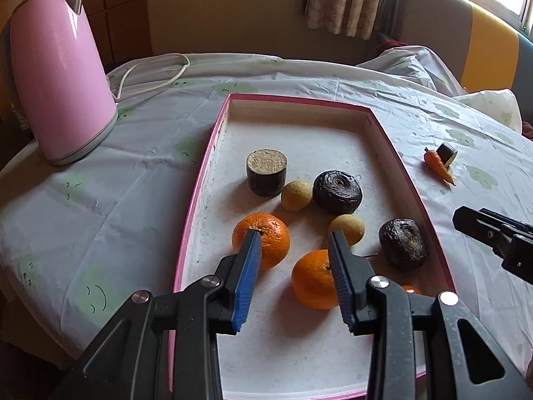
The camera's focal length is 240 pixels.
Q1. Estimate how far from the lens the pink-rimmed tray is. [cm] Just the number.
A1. 12.0

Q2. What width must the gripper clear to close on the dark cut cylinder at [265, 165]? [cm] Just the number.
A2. 3.3

